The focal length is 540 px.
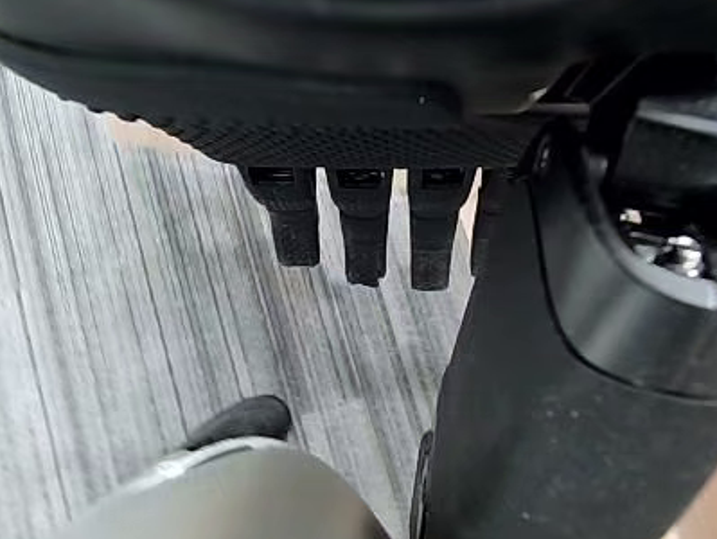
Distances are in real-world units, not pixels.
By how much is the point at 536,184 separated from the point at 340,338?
0.605 meters

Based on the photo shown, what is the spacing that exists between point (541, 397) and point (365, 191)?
0.260ft

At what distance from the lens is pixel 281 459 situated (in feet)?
0.460

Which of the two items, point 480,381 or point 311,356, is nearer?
point 480,381

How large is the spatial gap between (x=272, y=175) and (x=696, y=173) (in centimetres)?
9.1

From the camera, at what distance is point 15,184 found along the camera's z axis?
2.051 feet

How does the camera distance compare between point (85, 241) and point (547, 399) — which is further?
point (85, 241)

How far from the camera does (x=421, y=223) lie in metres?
0.144

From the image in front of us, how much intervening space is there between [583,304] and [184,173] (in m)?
0.659

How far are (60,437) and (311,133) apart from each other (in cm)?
59.9

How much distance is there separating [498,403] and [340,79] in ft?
0.148

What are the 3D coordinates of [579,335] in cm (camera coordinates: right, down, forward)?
(2.5, 0.7, 6.0)

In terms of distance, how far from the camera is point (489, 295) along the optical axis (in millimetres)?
73

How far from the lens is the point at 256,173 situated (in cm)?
12.7

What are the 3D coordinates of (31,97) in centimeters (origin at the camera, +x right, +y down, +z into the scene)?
(-35.8, -19.1, 64.8)

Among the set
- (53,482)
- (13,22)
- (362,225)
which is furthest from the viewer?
(53,482)

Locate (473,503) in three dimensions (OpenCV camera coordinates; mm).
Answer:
(17, 35, 81)

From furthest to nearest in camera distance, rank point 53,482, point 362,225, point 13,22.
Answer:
point 53,482, point 362,225, point 13,22

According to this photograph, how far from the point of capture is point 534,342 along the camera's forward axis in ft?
0.213

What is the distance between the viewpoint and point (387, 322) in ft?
2.225

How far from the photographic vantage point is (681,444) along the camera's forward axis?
62 millimetres

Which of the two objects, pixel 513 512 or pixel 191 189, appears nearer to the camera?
pixel 513 512

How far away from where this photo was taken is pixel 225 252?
0.655m
